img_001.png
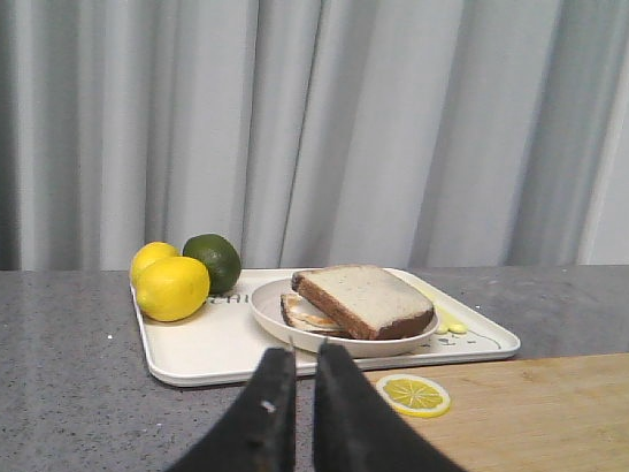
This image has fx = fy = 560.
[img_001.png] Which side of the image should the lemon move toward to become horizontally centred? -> right
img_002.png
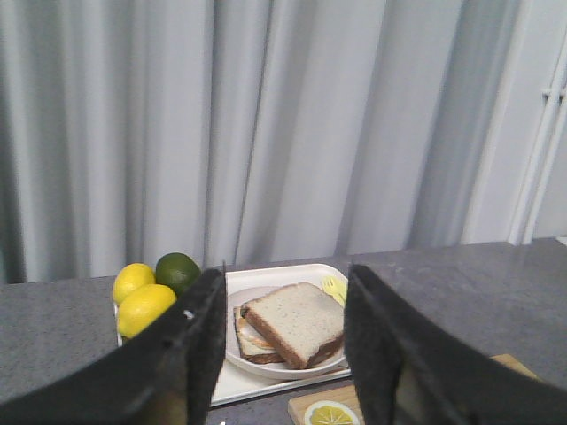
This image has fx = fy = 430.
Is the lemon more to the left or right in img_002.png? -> left
